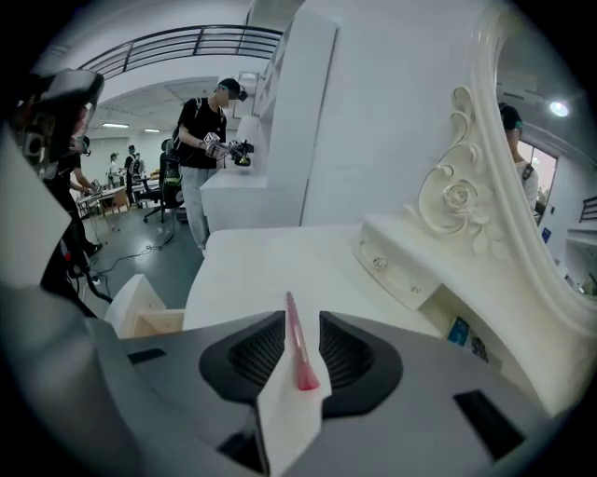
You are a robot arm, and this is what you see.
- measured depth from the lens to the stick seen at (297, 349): 5 inches
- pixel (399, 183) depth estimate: 12 inches
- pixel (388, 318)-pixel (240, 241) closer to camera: pixel (388, 318)
